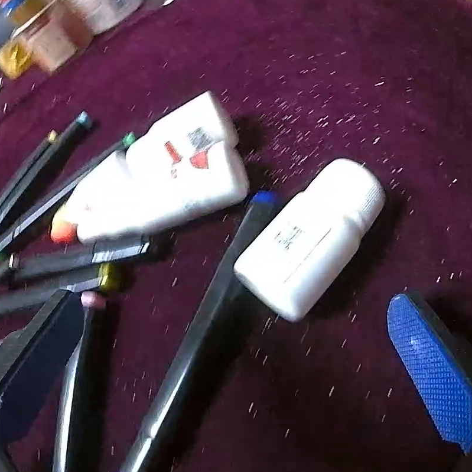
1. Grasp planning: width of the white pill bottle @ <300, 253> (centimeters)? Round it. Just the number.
3
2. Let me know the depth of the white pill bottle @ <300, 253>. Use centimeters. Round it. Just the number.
12
